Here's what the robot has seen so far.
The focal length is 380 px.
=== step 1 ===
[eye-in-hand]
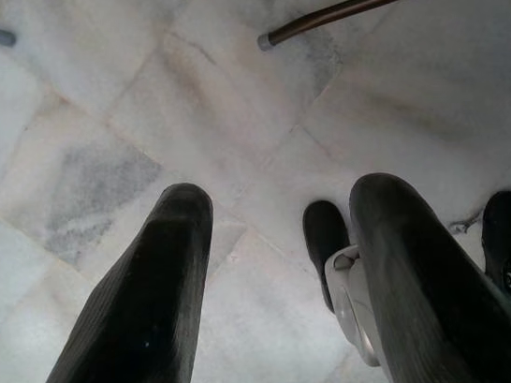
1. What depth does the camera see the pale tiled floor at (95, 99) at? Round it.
67 cm
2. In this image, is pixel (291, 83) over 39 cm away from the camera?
yes
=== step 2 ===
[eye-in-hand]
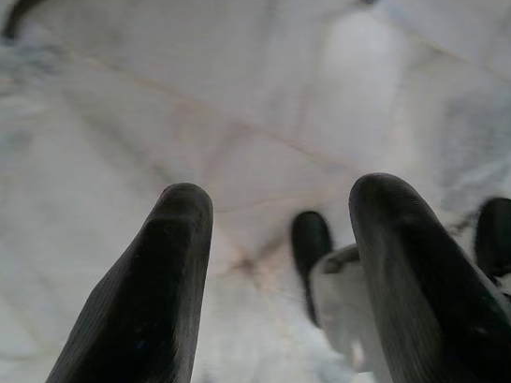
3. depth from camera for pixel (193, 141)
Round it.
65 cm
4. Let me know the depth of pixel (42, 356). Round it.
66 cm
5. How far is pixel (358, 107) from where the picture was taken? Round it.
65 cm
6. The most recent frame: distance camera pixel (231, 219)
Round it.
65 cm
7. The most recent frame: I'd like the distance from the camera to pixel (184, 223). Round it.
8 cm
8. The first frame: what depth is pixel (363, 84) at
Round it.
63 cm
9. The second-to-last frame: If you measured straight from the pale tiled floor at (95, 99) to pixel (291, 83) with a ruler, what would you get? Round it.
35 cm
